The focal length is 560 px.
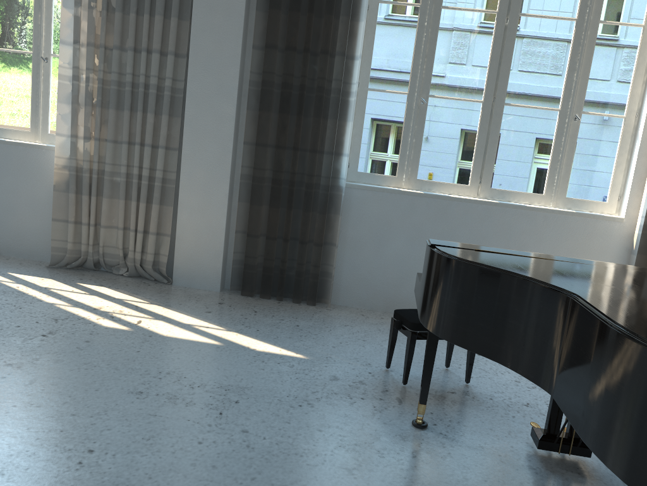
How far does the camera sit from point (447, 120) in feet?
13.3

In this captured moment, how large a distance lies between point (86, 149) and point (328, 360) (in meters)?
2.49

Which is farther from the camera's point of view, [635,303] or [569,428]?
[569,428]

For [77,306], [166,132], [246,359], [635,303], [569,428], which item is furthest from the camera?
[166,132]

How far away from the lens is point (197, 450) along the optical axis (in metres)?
2.05

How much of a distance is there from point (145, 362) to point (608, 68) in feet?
11.6

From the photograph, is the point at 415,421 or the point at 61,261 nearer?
the point at 415,421

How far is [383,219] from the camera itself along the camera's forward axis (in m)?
4.10

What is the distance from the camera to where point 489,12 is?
389 centimetres

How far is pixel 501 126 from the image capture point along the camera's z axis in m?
4.00

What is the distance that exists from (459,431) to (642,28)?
309cm

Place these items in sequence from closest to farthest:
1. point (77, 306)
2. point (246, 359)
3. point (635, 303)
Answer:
point (635, 303) → point (246, 359) → point (77, 306)

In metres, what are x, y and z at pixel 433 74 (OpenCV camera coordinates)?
(0.79, -1.25, 4.00)

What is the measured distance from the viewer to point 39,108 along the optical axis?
438 cm

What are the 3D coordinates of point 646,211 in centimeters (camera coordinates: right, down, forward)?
(215, -26, 374)

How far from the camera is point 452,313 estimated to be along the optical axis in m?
1.95

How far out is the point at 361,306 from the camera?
423 centimetres

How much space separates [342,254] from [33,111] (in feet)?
8.77

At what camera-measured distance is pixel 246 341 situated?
3.23 m

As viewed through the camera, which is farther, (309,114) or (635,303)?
(309,114)

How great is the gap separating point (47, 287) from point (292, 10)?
8.25 ft

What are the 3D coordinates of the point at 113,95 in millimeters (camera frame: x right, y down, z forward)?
(-1538, -1127, 4101)

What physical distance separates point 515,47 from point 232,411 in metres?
3.11
